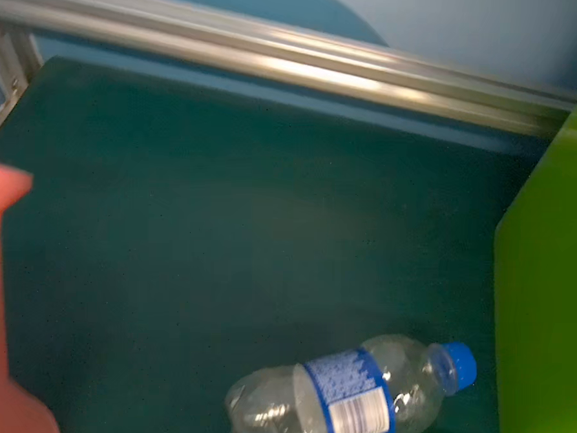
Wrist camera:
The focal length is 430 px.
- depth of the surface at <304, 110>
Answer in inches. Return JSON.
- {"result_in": 17.5}
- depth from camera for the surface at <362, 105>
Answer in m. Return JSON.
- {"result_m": 0.433}
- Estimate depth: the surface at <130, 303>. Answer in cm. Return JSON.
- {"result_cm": 30.8}
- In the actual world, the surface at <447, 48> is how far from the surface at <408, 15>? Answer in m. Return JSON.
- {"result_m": 0.044}
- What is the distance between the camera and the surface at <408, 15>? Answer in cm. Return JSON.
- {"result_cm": 37.0}
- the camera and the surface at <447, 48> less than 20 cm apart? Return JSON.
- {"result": false}
